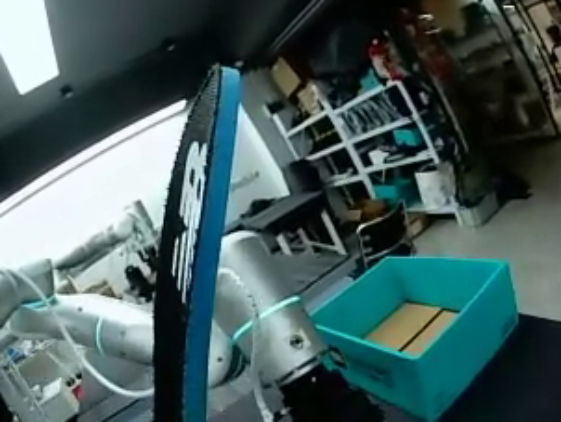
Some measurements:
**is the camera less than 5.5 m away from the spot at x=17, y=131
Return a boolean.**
True

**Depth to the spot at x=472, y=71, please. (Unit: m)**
Approx. 4.76 m.

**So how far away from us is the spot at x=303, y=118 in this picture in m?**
Approx. 5.20 m.

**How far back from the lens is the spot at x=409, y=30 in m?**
Approx. 3.02 m.

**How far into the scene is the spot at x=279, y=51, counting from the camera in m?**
Approx. 5.01 m.

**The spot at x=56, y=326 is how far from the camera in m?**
Approx. 0.45 m.

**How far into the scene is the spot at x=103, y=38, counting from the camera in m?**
Approx. 3.73 m.

